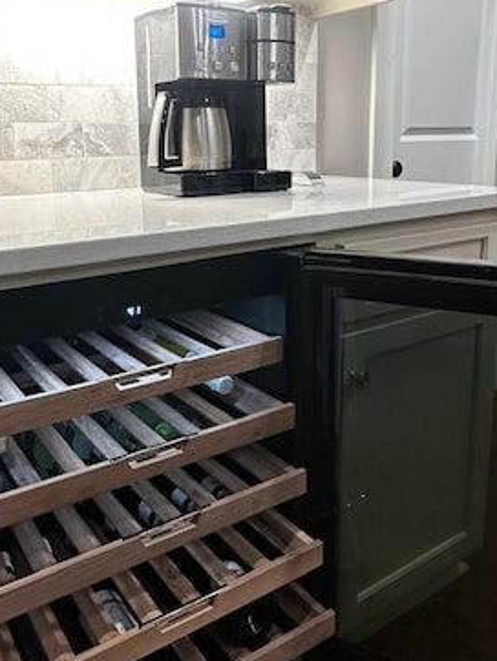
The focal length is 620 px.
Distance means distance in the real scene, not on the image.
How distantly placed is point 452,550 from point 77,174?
117 cm

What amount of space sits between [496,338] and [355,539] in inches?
18.5

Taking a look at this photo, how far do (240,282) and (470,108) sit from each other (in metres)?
1.61

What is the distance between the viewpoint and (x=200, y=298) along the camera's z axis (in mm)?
955

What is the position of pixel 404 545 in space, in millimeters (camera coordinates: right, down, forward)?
(317, 425, 1329)

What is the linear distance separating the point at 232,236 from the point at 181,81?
1.59 feet

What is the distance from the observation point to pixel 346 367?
1.13 meters

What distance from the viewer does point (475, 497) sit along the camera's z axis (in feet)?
4.37

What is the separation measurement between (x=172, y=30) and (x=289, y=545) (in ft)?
3.28

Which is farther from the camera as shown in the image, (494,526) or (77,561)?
(494,526)

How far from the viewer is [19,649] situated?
0.97m

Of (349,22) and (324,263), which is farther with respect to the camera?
(349,22)

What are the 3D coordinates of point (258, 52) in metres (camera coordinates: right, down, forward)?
(0.02, -0.59, 1.23)

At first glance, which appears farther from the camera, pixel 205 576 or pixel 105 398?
pixel 205 576

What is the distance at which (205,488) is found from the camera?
3.62 ft

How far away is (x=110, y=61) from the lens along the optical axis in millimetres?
1375

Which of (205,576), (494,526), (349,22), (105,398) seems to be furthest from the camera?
(349,22)

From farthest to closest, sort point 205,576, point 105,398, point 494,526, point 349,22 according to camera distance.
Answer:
point 349,22 → point 494,526 → point 205,576 → point 105,398

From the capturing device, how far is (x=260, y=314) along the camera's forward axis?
116 cm

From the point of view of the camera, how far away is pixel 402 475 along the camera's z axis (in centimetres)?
130

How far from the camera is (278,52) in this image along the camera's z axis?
1.23 metres

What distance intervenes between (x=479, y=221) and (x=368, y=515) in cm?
66

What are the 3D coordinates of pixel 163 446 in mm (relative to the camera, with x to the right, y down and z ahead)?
(-127, 163, 939)
